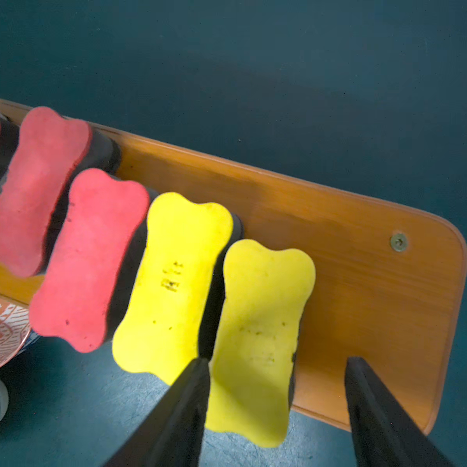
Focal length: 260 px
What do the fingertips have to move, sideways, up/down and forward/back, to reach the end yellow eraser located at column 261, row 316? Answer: left: 0.3 inches; up: 0.6 inches; forward: 0.6 inches
